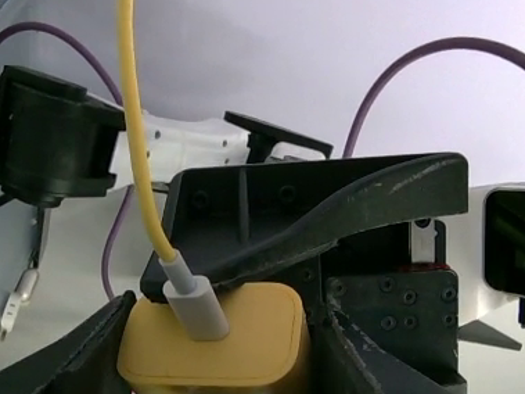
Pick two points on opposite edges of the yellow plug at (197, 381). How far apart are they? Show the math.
Actual size ~ 3.8 cm
Edges: (134, 389), (309, 369)
Apparent size = sqrt((309 - 134)**2 + (389 - 369)**2) = 176 px
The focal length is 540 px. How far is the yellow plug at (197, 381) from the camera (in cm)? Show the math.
Depth = focal length * actual size / apparent size = 540 * 3.8 / 176 = 11.7 cm
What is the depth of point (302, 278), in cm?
19.9
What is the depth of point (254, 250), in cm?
13.6
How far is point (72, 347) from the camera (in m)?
0.103
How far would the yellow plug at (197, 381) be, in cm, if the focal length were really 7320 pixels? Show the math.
Depth = focal length * actual size / apparent size = 7320 * 3.8 / 176 = 158.0 cm
